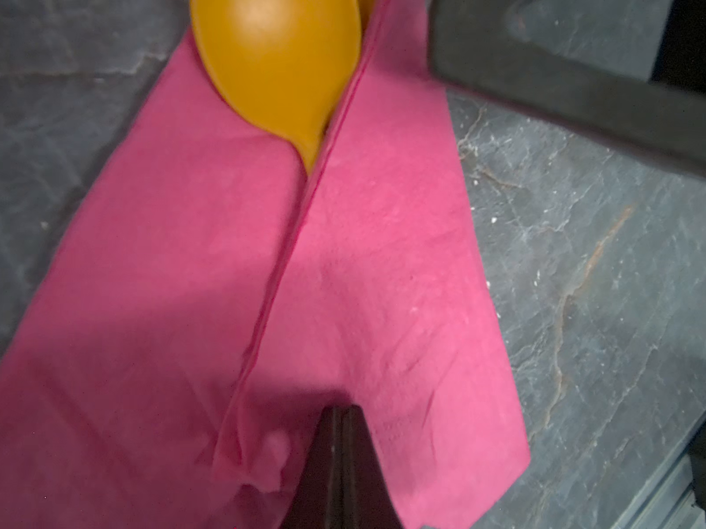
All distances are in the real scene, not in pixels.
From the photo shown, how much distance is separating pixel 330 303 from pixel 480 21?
0.235 feet

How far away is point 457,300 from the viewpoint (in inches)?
4.24

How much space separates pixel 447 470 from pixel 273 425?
68mm

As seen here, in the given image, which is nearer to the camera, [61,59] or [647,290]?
[61,59]

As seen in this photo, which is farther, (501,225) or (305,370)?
(501,225)

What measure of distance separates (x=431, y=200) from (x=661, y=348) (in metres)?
0.206

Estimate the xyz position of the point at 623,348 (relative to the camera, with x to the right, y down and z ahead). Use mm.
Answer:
(154, 45, 177)

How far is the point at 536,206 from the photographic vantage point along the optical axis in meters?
0.137

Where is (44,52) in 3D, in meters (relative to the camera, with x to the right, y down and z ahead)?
(-0.070, -0.045, 0.063)

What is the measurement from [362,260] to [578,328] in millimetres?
133

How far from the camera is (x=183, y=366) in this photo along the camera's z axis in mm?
75

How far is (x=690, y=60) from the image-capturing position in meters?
0.071

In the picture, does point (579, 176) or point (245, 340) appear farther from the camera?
point (579, 176)

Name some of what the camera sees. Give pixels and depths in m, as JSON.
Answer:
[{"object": "paper napkin", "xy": [392, 274], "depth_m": 0.095}]

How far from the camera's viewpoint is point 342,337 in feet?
0.300

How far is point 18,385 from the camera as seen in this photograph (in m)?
0.063

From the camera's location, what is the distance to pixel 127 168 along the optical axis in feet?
0.226

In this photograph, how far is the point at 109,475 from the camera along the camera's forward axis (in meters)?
0.070
